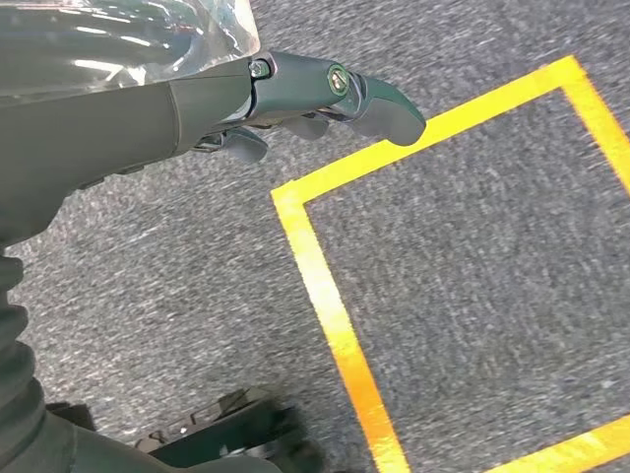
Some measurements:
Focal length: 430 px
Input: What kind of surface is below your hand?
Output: Grey carpeted floor
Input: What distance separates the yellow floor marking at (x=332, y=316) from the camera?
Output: Approx. 0.552 metres.
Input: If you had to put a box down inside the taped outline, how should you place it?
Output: Flat, without overlapping the tape
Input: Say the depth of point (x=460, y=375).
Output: Approx. 0.511 metres.
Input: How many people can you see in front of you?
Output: There are no people in view.
